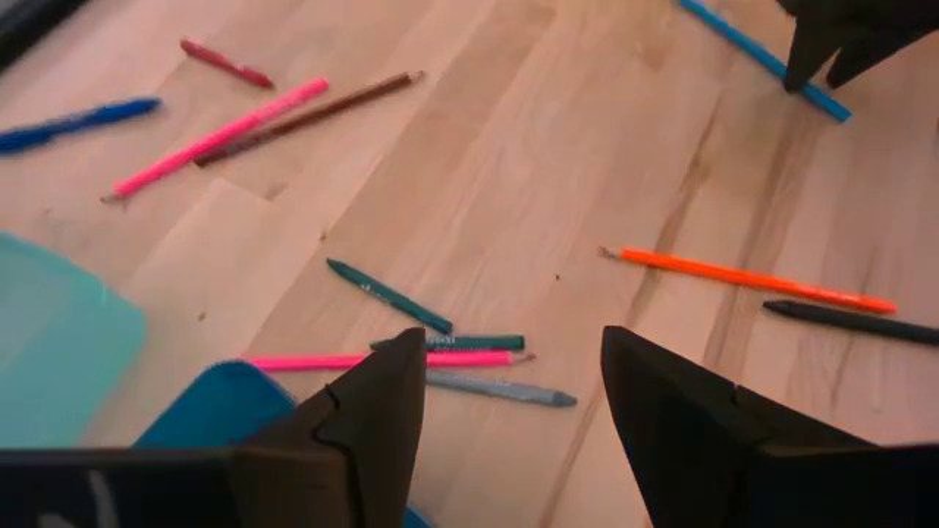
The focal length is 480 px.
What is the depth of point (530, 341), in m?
0.274
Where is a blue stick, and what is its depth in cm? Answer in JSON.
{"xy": [813, 94], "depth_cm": 33.6}
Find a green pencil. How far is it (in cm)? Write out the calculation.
Location: (349, 273)
Endpoints: (327, 261), (450, 330)
Size in the image = √((450 - 327)² + (330 - 261)²) = 141 px
Physical size ≈ 8.8 cm
Distance from the camera = focal length × physical size / size in the image = 480 × 8.8 / 141 = 30.0 cm
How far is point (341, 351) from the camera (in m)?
0.274
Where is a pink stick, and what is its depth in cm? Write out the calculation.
Location: (125, 188)
Endpoints: (115, 193), (327, 81)
Size in the image = √((327 - 115)² + (193 - 81)²) = 240 px
Physical size ≈ 16.1 cm
Distance from the camera = focal length × physical size / size in the image = 480 × 16.1 / 240 = 32.2 cm
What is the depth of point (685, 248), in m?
0.295
